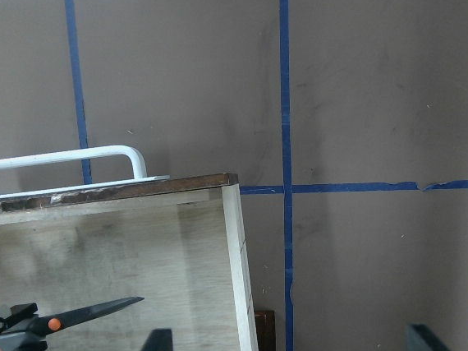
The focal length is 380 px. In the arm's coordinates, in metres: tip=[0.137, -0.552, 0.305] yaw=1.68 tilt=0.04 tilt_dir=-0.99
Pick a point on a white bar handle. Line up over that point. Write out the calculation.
White bar handle: at (117, 149)
Where the gripper would land: (278, 211)
Error right in the picture: about -0.135 m
Error up in the picture: about 0.080 m
Picture right, in the arm's axes = (cos(yaw), sin(yaw)) = (cos(1.68), sin(1.68)) = (-0.109, 0.994)
Picture up, in the arm's axes = (-sin(yaw), cos(yaw)) = (-0.994, -0.109)
Move = error right * picture right + error up * picture up = -0.135 * (-0.109, 0.994) + 0.080 * (-0.994, -0.109) = (-0.065, -0.143) m
Target = tip + move = (0.137, -0.552) + (-0.065, -0.143) = (0.072, -0.695) m
Distance to move = sqrt((-0.065)^2 + (-0.143)^2) = 0.157 m
Already lined up (within 0.02 m)? 0.157 >= 0.02, so no
